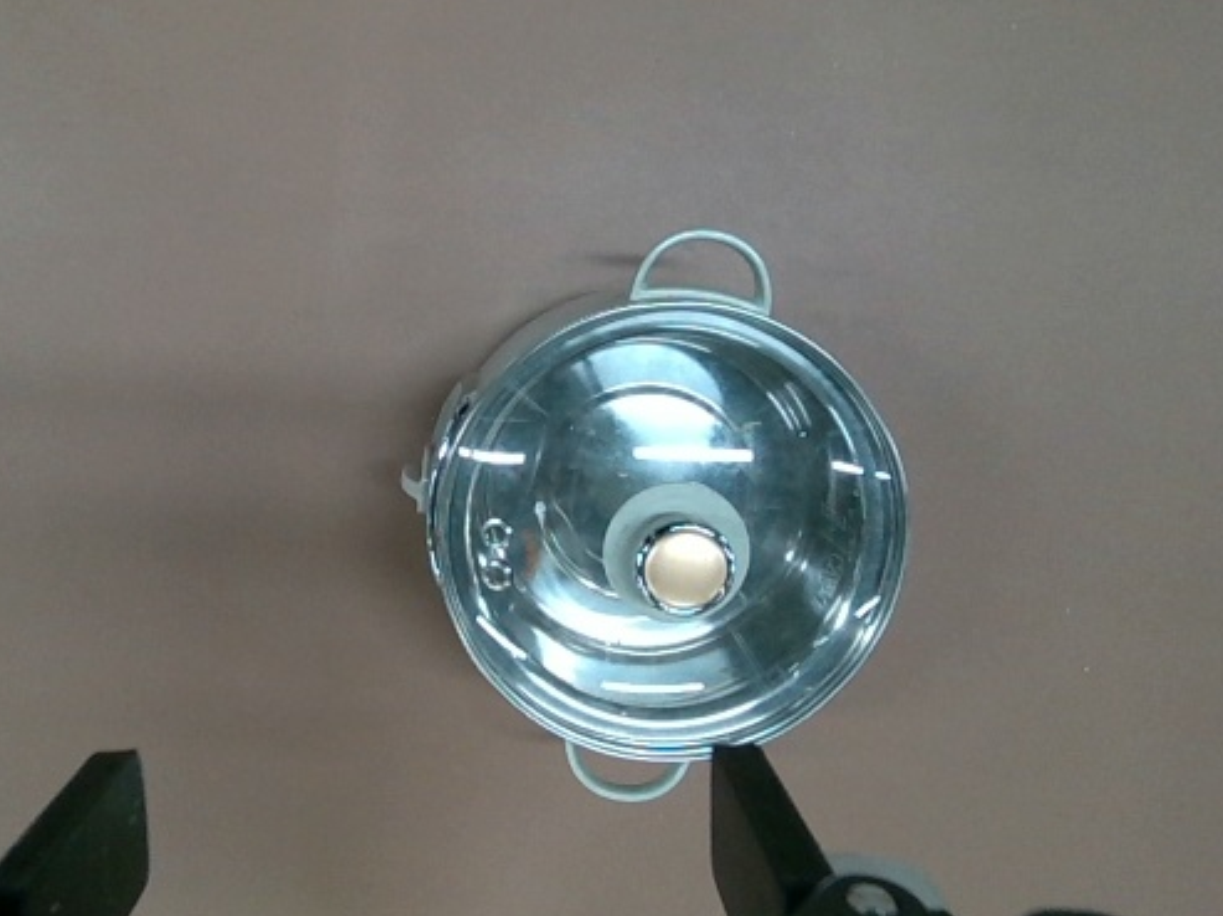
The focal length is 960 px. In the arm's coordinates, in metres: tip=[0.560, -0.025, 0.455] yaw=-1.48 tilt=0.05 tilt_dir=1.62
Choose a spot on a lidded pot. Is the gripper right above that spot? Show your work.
Lidded pot: pixel (673, 557)
Where the gripper would land: (501, 445)
Gap right in the image ≈ 0.080 m
Gap up in the image ≈ -0.037 m
Image right, in the arm's axes = (cos(yaw), sin(yaw)) = (cos(-1.48), sin(-1.48)) = (0.091, -0.996)
Image up, in the arm's axes = (-sin(yaw), cos(yaw)) = (0.996, 0.091)
Move = gap right * image right + gap up * image up = 0.080 * (0.091, -0.996) + (-0.037) * (0.996, 0.091) = (-0.030, -0.083) m
New position = tip + move = (0.560, -0.025) + (-0.030, -0.083) = (0.530, -0.108) m
Distance to move = sqrt((-0.030)^2 + (-0.083)^2) = 0.088 m
Lined up (within 0.02 m)? 0.088 >= 0.02, so no
